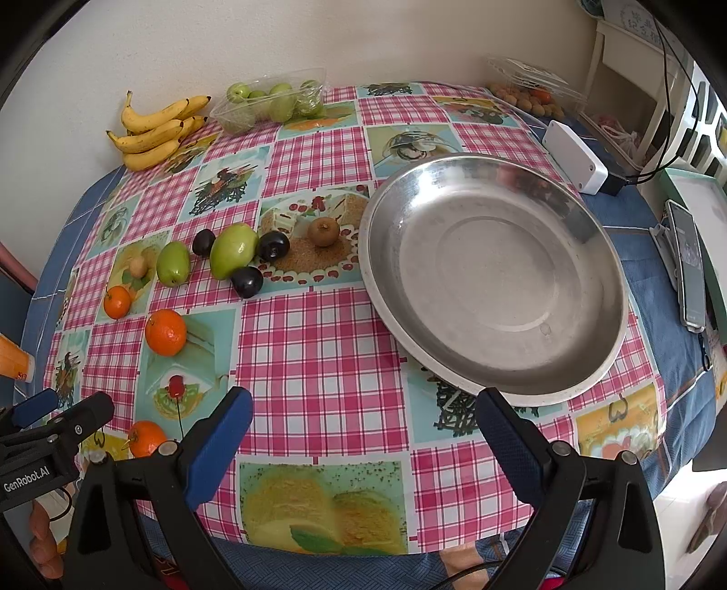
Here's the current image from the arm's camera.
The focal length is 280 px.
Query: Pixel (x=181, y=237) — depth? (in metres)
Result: 0.262 m
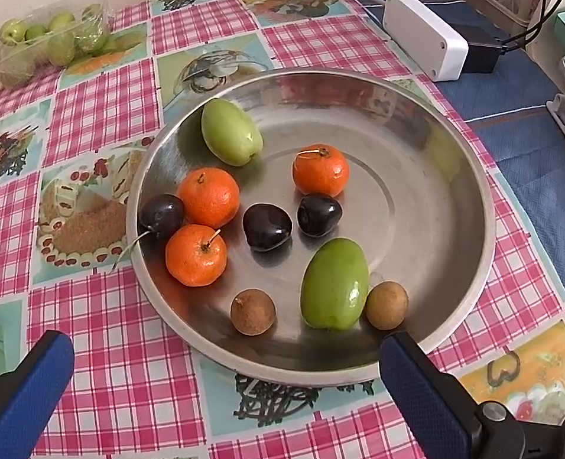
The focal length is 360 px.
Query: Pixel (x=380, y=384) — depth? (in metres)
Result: 0.181 m
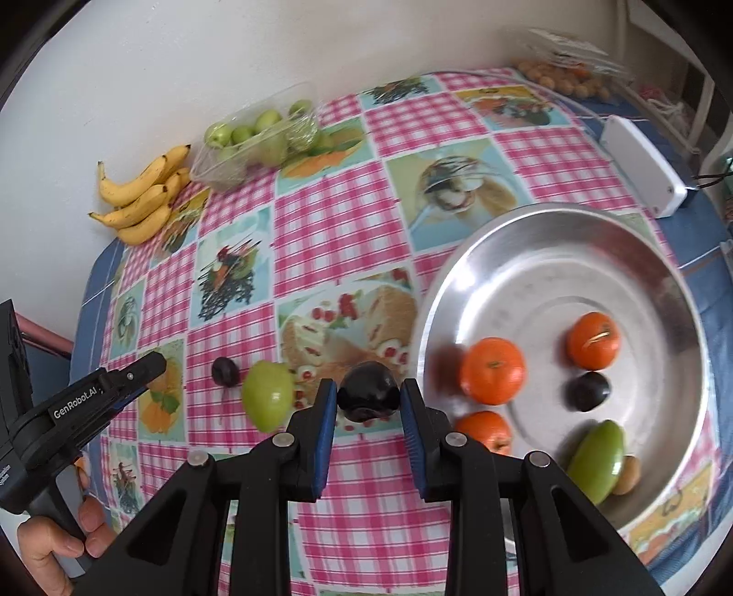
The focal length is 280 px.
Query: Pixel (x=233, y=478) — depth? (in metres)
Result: 0.065 m
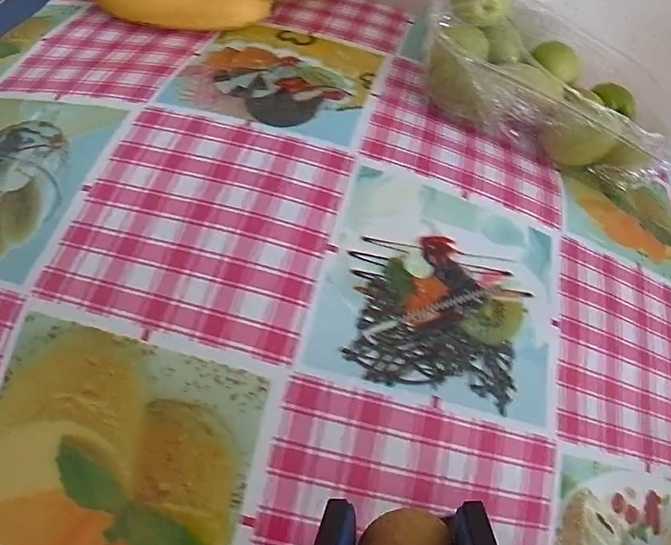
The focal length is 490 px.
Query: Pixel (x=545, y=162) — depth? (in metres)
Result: 0.291 m
